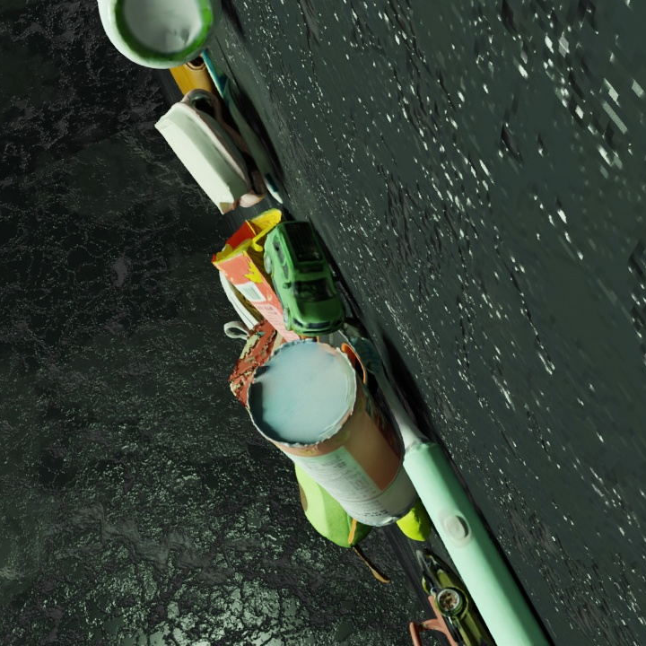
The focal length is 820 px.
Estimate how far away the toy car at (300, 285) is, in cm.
57.7
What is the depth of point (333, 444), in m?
0.54
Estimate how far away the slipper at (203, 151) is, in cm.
71.0
